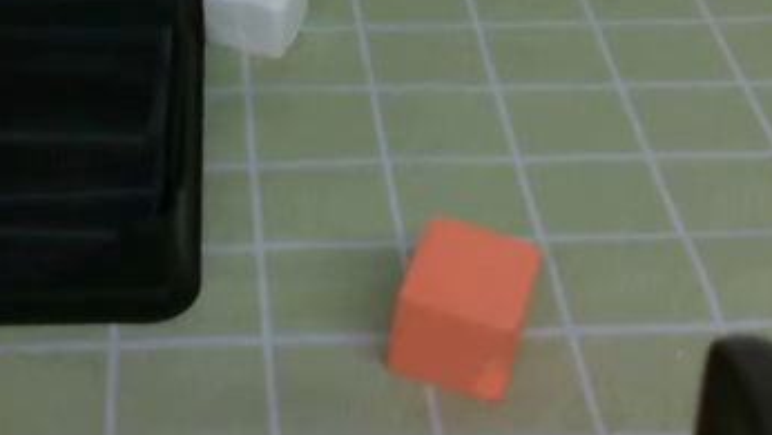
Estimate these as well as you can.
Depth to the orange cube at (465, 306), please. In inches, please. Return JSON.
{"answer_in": 15.9}
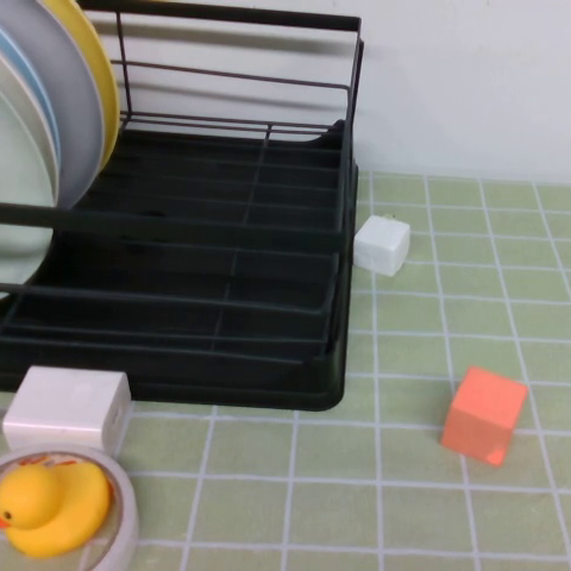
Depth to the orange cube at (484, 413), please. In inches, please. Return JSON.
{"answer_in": 15.9}
